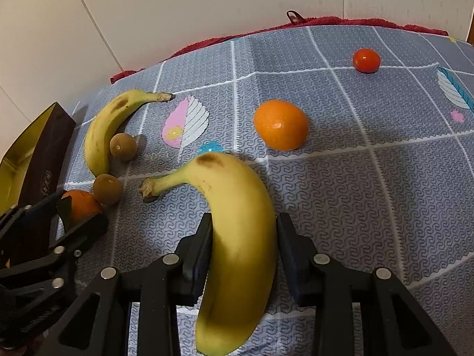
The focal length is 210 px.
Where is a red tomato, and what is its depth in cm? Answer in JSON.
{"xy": [366, 58], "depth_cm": 17.0}
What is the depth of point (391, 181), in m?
0.124
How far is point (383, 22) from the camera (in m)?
0.232
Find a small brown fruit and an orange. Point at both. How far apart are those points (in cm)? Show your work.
Small brown fruit: at (122, 144), depth ~ 17.0 cm
Orange: at (281, 124), depth ~ 13.4 cm
Gap in the image plane ~ 13.6 cm
Depth gap = 17.0 - 13.4 = 3.6 cm
Straight-line distance = sqrt(gap in the image plane**2 + depth gap**2) = sqrt(13.6**2 + 3.6**2) = 14.1 cm
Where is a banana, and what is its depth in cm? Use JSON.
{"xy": [243, 261], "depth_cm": 9.4}
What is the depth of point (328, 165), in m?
0.142
